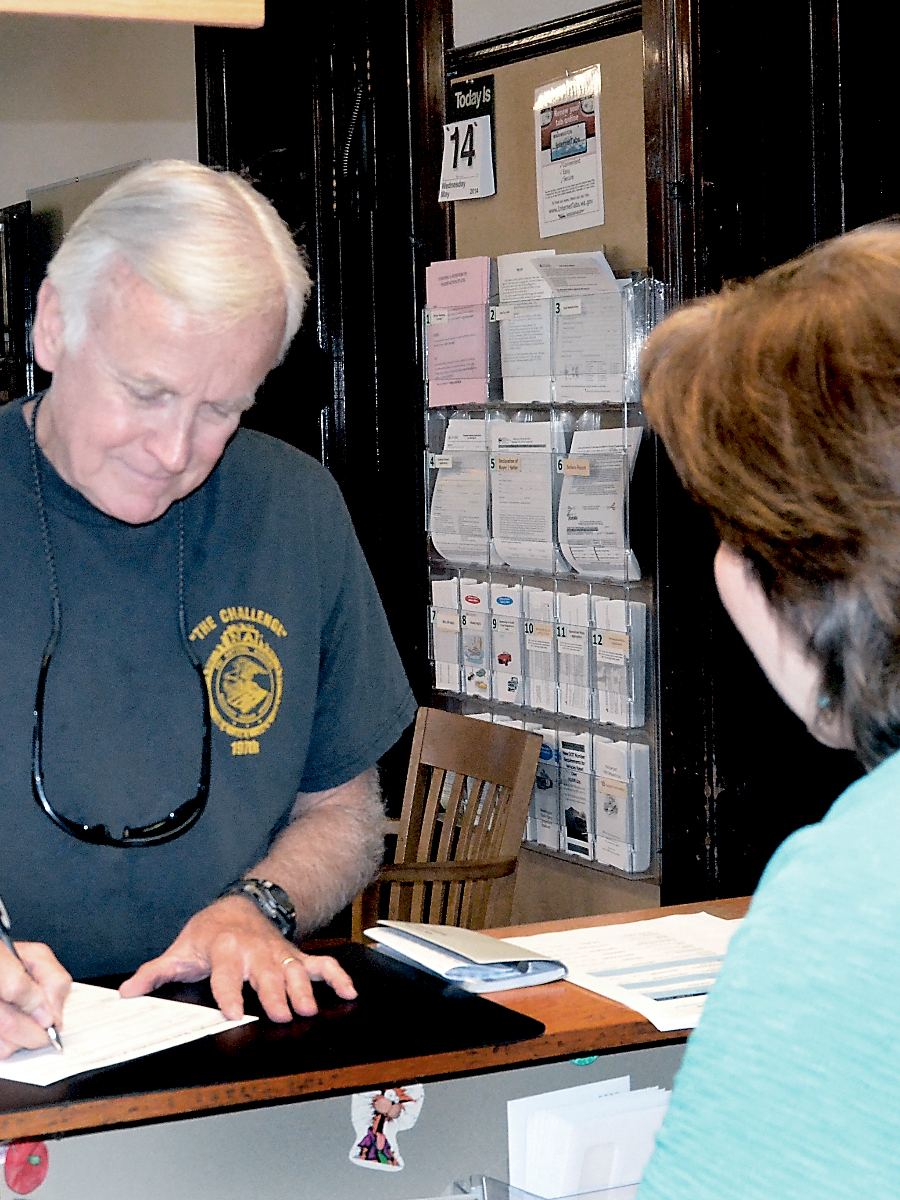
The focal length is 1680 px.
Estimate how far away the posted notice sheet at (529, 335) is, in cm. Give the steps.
Edges: (526, 252), (523, 402)
Actual span ≈ 31.9 cm
Apparent span = √((526 - 523)² + (402 - 252)²) = 150 px
Distance = focal length × actual span / apparent span = 1680 × 31.9 / 150 = 357.3 cm
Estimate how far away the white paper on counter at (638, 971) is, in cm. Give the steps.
Edges: (529, 949), (742, 920)
Actual span ≈ 22.7 cm
Apparent span = √((742 - 529)² + (949 - 920)²) = 215 px
Distance = focal length × actual span / apparent span = 1680 × 22.7 / 215 = 177.4 cm
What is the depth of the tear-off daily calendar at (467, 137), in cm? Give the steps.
Edges: (467, 76), (466, 199)
Actual span ≈ 27.3 cm
Apparent span = √((467 - 466)² + (199 - 76)²) = 123 px
Distance = focal length × actual span / apparent span = 1680 × 27.3 / 123 = 372.9 cm
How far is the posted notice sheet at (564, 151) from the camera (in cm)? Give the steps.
Edges: (566, 76), (571, 232)
Actual span ≈ 32.0 cm
Apparent span = √((571 - 566)² + (232 - 76)²) = 156 px
Distance = focal length × actual span / apparent span = 1680 × 32.0 / 156 = 344.6 cm
